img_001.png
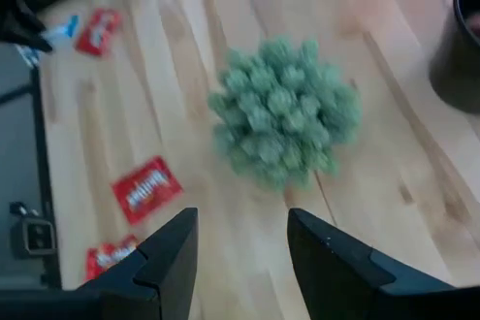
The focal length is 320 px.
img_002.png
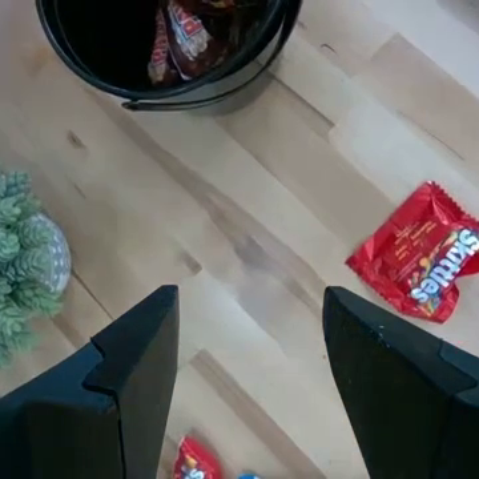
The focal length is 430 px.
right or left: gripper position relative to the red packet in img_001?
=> right
